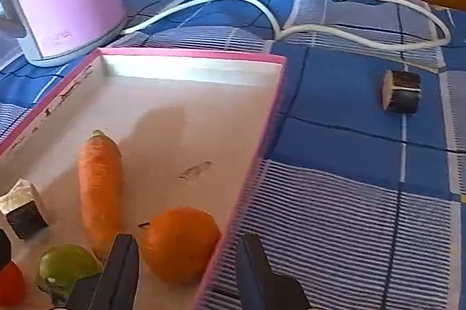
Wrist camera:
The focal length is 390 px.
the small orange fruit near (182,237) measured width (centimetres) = 3.5
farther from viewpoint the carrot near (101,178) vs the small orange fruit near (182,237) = carrot
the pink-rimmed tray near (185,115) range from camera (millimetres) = 307
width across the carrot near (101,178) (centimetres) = 2.6
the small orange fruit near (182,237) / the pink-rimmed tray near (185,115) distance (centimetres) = 14.2
